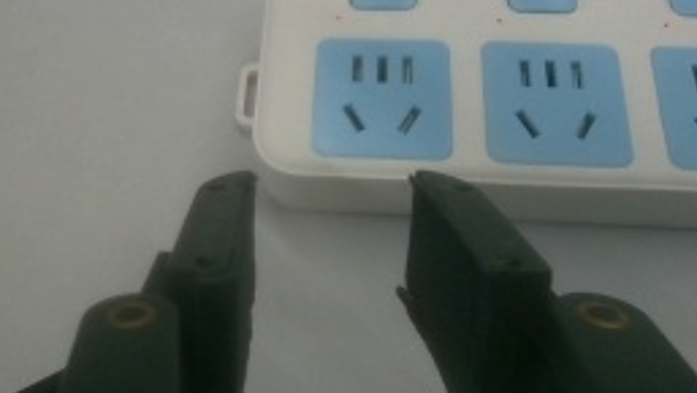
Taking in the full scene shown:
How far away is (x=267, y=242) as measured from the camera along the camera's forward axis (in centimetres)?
16.6

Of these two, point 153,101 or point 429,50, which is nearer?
point 429,50

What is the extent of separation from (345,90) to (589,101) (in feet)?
0.196

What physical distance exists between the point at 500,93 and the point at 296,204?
0.060 meters

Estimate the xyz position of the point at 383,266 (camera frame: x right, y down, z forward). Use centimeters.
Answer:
(0.9, 1.9, 16.6)

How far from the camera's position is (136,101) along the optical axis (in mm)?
180

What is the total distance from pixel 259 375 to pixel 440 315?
0.082m

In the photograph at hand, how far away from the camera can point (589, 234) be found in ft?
0.562

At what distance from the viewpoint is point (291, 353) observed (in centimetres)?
15.7

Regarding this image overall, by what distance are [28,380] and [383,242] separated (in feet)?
0.340

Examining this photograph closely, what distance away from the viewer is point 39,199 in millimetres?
167

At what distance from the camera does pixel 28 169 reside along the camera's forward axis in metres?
0.170

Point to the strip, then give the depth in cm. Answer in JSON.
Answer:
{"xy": [546, 85], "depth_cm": 15.3}

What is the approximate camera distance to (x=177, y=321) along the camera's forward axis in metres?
0.068

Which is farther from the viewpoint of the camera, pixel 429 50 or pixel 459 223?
pixel 429 50

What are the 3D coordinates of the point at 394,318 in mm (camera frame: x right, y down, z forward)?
(12, 33, 161)

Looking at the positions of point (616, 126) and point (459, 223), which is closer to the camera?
point (459, 223)

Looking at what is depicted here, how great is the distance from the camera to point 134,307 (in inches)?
2.74
